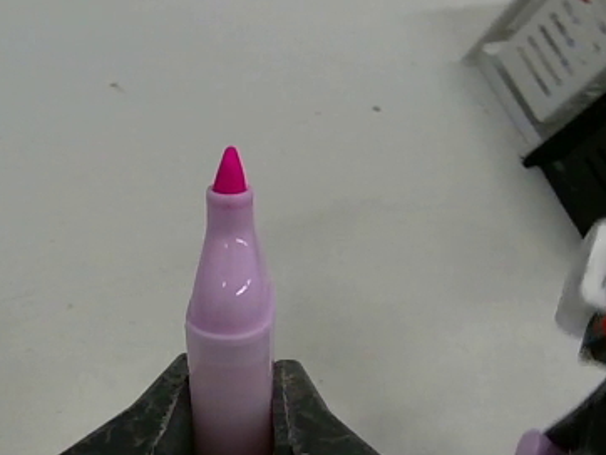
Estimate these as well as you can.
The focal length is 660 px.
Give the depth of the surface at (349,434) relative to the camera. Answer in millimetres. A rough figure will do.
around 95 millimetres

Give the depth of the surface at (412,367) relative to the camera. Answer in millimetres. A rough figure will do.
around 437 millimetres

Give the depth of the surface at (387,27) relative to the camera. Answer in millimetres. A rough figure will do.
around 597 millimetres

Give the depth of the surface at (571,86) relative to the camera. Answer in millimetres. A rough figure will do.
around 545 millimetres

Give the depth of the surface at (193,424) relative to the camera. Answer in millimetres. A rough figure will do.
around 108 millimetres

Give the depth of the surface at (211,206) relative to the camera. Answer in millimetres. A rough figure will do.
around 102 millimetres

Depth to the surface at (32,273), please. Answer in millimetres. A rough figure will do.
around 366 millimetres

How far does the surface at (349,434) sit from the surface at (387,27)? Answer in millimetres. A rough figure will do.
around 546 millimetres

